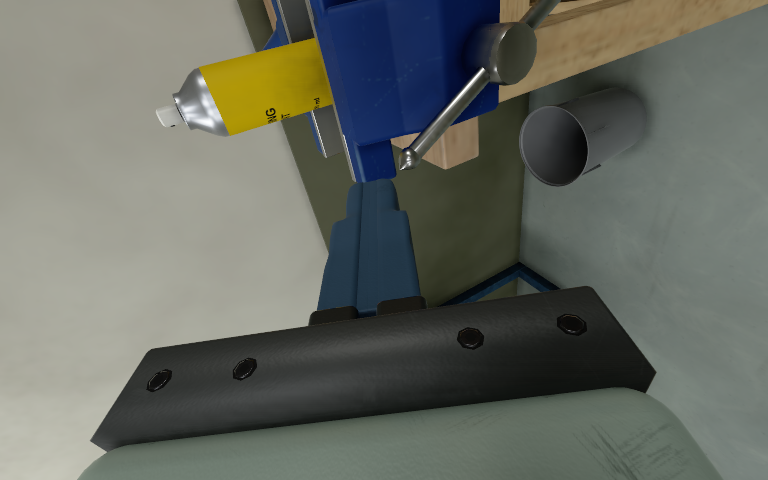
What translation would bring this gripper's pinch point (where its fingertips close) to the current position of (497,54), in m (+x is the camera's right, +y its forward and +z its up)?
(0.061, 0.015, 0.079)

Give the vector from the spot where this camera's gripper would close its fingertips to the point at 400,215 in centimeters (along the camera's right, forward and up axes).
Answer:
(0.9, -3.7, -0.6)

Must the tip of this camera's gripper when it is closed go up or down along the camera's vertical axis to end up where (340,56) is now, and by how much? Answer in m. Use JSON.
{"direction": "up", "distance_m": 0.086}

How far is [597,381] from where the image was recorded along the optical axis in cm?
5.1

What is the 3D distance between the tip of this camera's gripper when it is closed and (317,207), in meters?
0.973

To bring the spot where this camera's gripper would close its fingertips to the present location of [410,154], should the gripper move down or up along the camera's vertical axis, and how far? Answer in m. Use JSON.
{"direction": "up", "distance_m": 0.031}

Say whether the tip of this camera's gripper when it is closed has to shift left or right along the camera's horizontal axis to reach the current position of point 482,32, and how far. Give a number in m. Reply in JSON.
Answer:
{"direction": "right", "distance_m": 0.056}

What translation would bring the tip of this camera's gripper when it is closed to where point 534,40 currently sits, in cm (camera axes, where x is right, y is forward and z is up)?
(8.2, 2.1, 8.9)

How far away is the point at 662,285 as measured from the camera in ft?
3.697

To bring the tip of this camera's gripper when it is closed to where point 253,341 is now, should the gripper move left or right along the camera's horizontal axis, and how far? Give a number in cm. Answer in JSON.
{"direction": "left", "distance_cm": 2.4}

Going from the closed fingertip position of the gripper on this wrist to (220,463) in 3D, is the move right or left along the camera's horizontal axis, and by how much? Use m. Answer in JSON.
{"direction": "left", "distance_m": 0.021}

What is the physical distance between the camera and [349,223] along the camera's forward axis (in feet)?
0.385

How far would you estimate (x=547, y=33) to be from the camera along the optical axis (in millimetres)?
405

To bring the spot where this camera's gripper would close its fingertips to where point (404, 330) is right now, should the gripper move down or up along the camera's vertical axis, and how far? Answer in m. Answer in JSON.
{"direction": "down", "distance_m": 0.032}

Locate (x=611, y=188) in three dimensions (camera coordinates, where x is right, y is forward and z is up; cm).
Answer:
(78.5, 114.8, 17.8)

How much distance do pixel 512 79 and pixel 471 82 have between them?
2.2cm

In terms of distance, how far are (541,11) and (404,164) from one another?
108mm

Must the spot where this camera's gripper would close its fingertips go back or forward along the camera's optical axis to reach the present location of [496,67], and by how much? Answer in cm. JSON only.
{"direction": "forward", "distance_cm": 1.9}

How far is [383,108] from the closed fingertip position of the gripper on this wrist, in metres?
0.082
